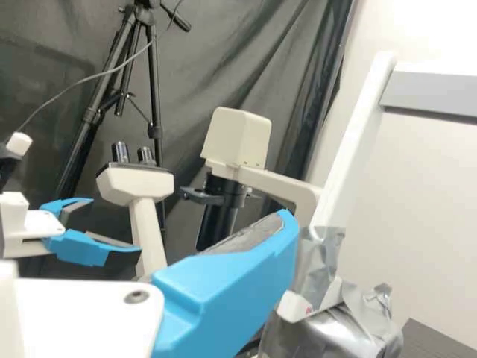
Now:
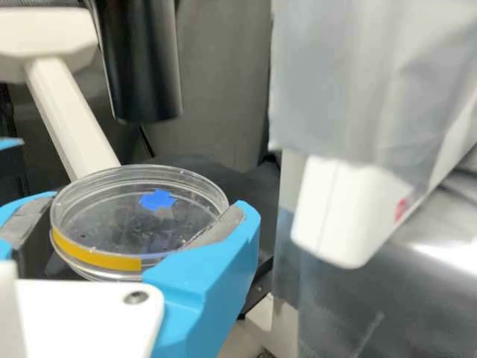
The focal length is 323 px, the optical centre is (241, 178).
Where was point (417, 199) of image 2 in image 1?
[314, 310]
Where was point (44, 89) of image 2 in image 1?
[140, 215]
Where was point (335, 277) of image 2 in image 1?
[286, 334]
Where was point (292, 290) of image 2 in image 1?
[268, 345]
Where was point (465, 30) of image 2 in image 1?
[323, 267]
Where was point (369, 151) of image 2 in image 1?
[299, 291]
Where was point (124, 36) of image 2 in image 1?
[215, 219]
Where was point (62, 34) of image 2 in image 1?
[158, 186]
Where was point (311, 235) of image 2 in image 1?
[281, 311]
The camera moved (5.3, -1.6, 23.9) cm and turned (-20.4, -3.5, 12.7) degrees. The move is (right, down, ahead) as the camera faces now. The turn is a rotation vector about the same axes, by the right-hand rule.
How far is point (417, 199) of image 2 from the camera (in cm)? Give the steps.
Match in image 1: (314, 310)
Lens distortion: small
With the camera's turn undone = (314, 310) rotated by (20.4, 3.5, -12.7) degrees = (343, 170)
Shift in x = 343 - 417 = -74 px
Pixels from centre = 343 - 241 = 102 px
Depth = (focal length * move right - pixels from centre * move ahead) / shift = (323 * 5.3 - 102 * 23.9) / (-74) = (1711.9 - 2437.8) / (-74) = -725.9 / (-74) = 9.8 cm
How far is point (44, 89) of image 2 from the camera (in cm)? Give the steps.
Match in image 1: (140, 215)
Lens distortion: small
With the camera's turn undone = (140, 215) rotated by (20.4, 3.5, -12.7) degrees = (158, 119)
Shift in x = 158 - 44 = 114 px
Pixels from centre = 158 - 241 = -83 px
Depth = (focal length * move right - pixels from centre * move ahead) / shift = (323 * 5.3 - (-83) * 23.9) / 114 = (1711.9 - (-1983.7)) / 114 = 3695.6 / 114 = 32.4 cm
